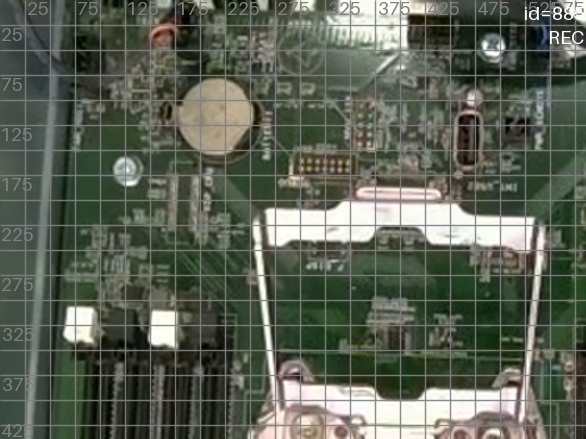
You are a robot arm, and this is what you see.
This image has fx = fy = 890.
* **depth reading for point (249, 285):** 0.233 metres
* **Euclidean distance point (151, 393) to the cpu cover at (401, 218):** 0.077 metres
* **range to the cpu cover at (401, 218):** 0.227 metres
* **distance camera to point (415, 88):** 0.231 metres
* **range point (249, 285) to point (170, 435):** 0.042 metres
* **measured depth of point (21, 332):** 0.227 metres
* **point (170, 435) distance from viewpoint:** 0.229 metres
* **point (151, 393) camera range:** 0.230 metres
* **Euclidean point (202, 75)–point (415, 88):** 0.056 metres
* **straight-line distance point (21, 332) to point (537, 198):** 0.133 metres
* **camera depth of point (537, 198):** 0.224 metres
